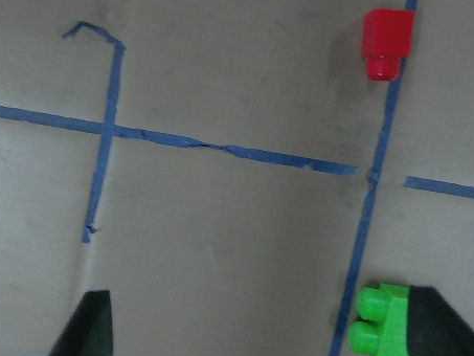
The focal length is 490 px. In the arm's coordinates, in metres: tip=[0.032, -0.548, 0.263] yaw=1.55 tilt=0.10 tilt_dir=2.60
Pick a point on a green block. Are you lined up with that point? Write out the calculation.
Green block: pixel (378, 336)
Where the gripper would land: (220, 184)
Offset right in the image ≈ 0.132 m
Offset up in the image ≈ -0.132 m
Image right, in the arm's axes = (cos(yaw), sin(yaw)) = (cos(1.55), sin(1.55)) = (0.021, 1.000)
Image up, in the arm's axes = (-sin(yaw), cos(yaw)) = (-1.000, 0.021)
Move = offset right × image right + offset up × image up = 0.132 × (0.021, 1.000) + (-0.132) × (-1.000, 0.021) = (0.135, 0.129) m
Goal = tip + move = (0.032, -0.548) + (0.135, 0.129) = (0.167, -0.419) m
Distance to move = √(0.135² + 0.129²) = 0.187 m
Lined up (within 0.02 m)? 0.187 ≥ 0.02, so no
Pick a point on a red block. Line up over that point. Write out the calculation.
Red block: pixel (387, 27)
Where the gripper would land: (220, 184)
Offset right in the image ≈ 0.135 m
Offset up in the image ≈ 0.128 m
Image right, in the arm's axes = (cos(yaw), sin(yaw)) = (cos(1.55), sin(1.55)) = (0.021, 1.000)
Image up, in the arm's axes = (-sin(yaw), cos(yaw)) = (-1.000, 0.021)
Move = offset right × image right + offset up × image up = 0.135 × (0.021, 1.000) + 0.128 × (-1.000, 0.021) = (-0.125, 0.138) m
Goal = tip + move = (0.032, -0.548) + (-0.125, 0.138) = (-0.093, -0.410) m
Distance to move = √((-0.125)² + 0.138²) = 0.186 m
Lined up to begin with (within 0.02 m)? 0.186 ≥ 0.02, so no
